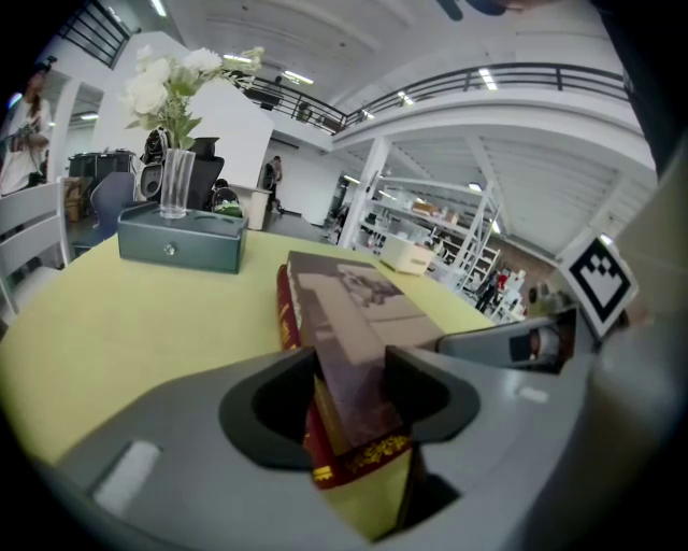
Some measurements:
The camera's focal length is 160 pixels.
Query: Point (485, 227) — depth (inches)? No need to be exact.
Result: 187 inches
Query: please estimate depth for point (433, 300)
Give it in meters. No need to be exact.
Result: 0.49 meters
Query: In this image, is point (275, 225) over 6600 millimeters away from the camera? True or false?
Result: false
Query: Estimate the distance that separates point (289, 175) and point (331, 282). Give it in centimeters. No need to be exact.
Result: 589 centimeters
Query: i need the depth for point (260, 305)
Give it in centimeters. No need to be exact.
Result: 23 centimeters
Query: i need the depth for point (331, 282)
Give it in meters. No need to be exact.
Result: 0.15 meters
